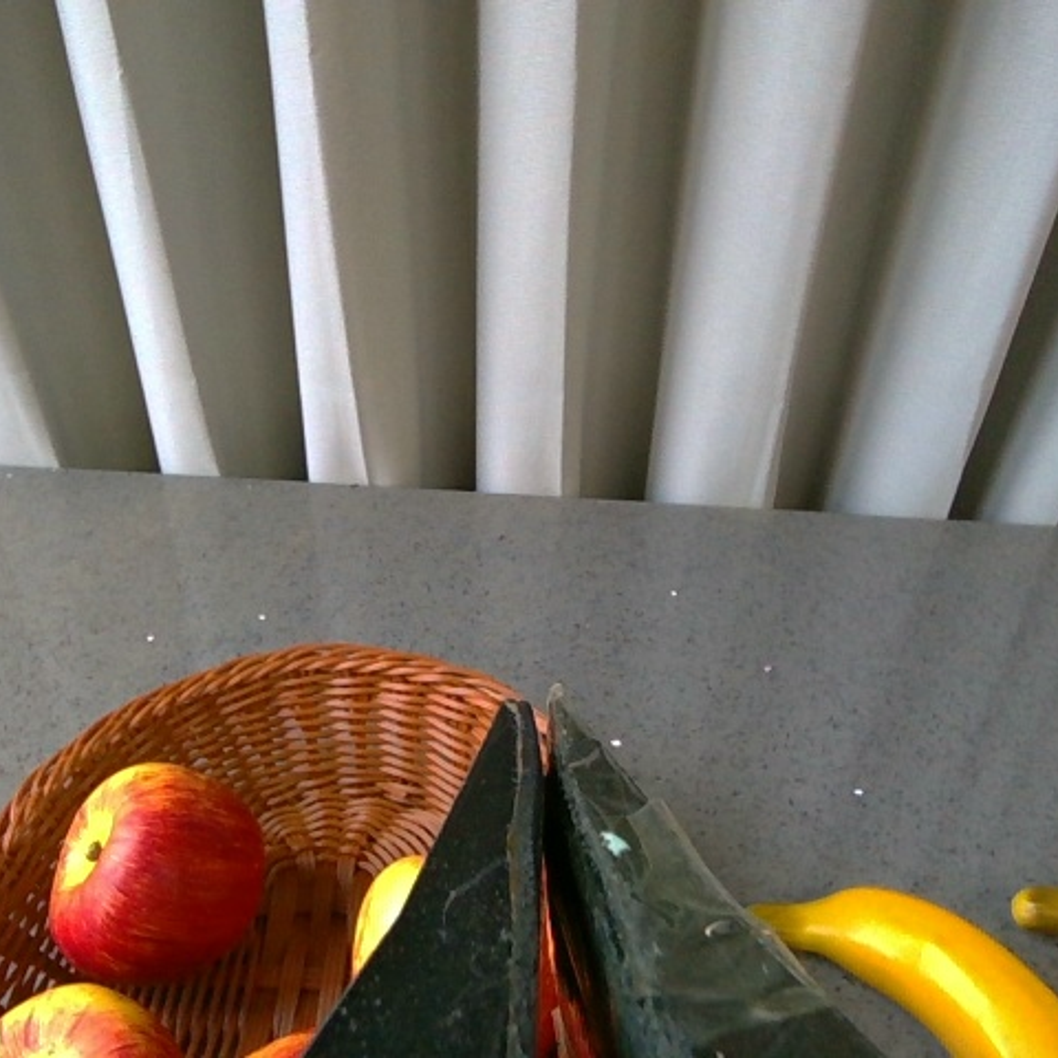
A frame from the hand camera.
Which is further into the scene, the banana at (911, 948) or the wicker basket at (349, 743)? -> wicker basket
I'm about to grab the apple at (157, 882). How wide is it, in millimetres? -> 72
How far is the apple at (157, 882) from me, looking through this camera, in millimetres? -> 289
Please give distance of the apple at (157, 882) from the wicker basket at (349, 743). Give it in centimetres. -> 12.6
